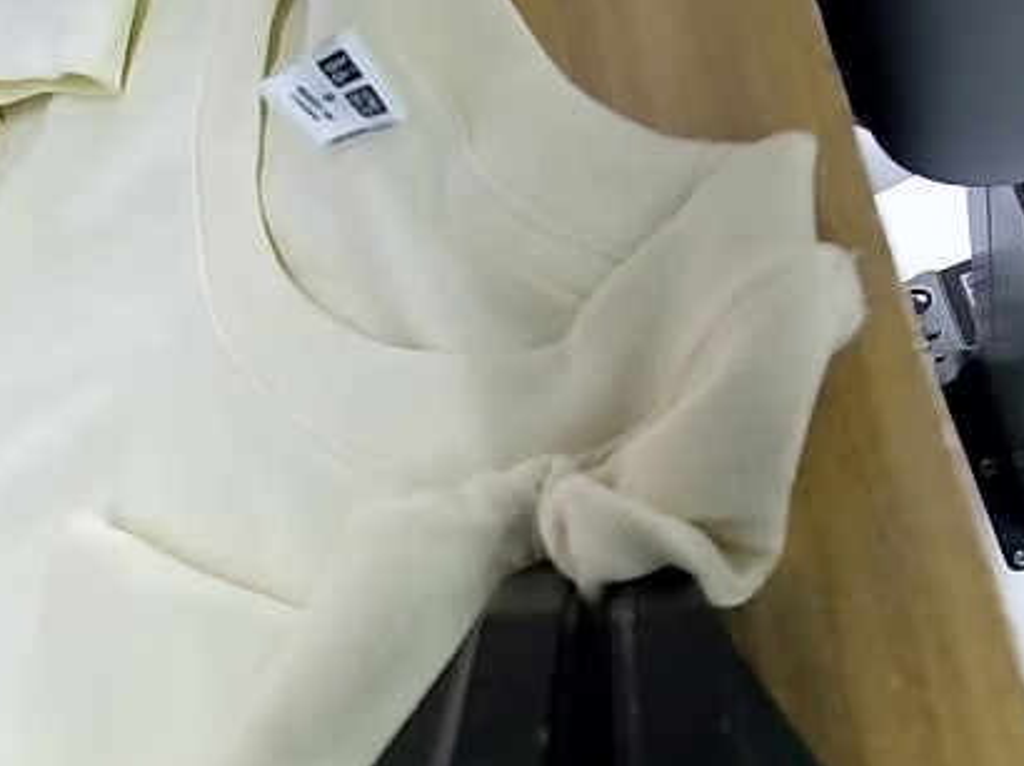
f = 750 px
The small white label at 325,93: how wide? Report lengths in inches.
Around 0.7 inches across.
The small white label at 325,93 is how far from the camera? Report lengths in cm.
Approximately 14.2 centimeters.
